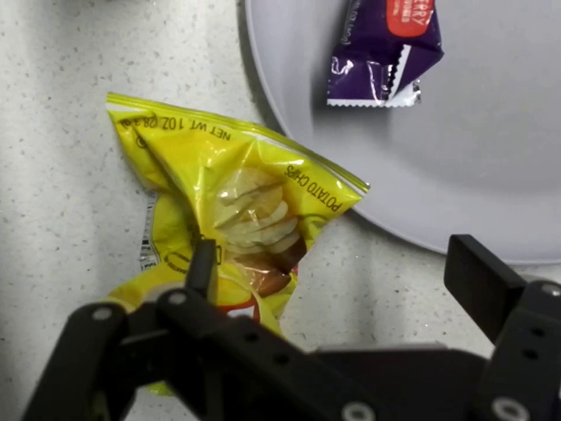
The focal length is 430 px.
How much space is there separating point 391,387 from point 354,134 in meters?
0.15

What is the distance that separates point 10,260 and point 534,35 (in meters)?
0.31

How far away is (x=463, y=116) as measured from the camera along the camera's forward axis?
21.5 cm

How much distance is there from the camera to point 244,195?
0.20 m

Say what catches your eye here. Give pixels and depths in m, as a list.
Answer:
- chip bag [248, 199]: 0.199 m

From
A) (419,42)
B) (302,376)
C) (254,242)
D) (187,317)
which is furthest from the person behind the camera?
(254,242)

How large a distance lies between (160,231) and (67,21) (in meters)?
0.13

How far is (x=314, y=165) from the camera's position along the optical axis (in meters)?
0.20

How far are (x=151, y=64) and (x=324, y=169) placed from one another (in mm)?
111

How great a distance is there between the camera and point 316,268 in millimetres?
243

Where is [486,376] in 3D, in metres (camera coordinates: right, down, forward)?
(0.036, 0.029, 0.078)

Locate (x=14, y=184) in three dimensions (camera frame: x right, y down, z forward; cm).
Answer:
(-16.1, -1.6, 24.8)

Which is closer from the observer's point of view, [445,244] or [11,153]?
[445,244]

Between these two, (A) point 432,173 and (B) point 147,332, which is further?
(A) point 432,173

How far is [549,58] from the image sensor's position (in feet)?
0.68

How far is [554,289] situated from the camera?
117 millimetres

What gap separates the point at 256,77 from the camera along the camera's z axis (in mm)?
223

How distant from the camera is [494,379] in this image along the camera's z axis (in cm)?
7.7
